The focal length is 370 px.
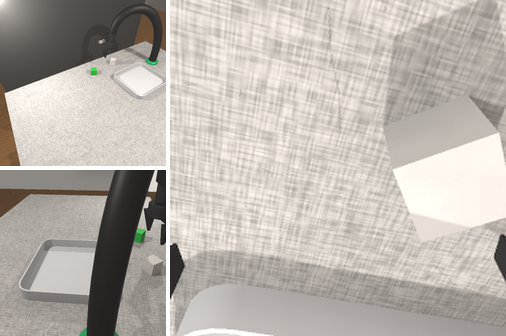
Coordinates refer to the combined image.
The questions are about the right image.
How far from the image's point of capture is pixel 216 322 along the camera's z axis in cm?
21.4

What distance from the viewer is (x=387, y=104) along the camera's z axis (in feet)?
0.578

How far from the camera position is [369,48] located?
0.163 m

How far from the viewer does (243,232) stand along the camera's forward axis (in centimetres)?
21.7

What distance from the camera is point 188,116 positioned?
18.0cm
